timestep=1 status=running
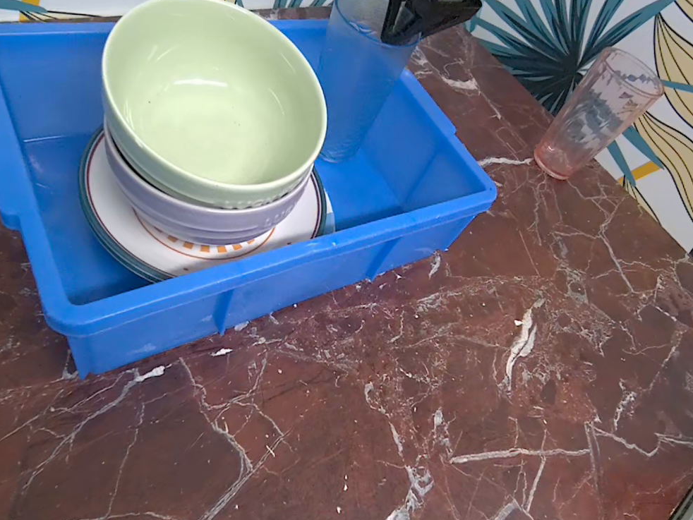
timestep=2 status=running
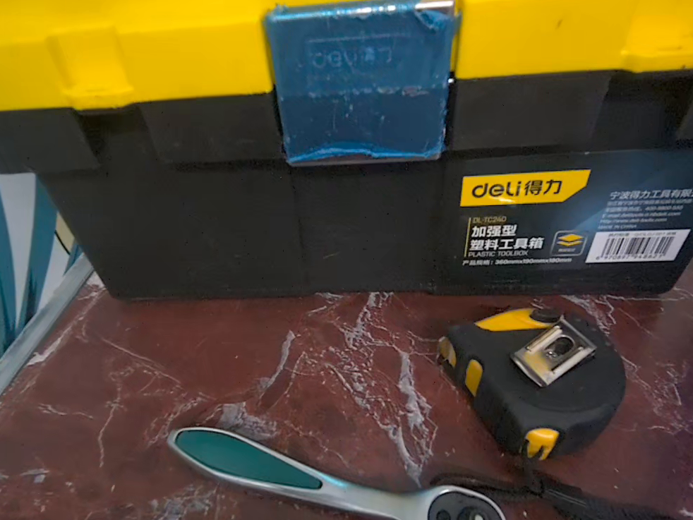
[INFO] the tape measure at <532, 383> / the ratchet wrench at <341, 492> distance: 92 millimeters
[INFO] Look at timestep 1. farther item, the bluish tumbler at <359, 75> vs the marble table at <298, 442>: the bluish tumbler
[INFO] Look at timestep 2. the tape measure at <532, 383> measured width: 65 millimeters
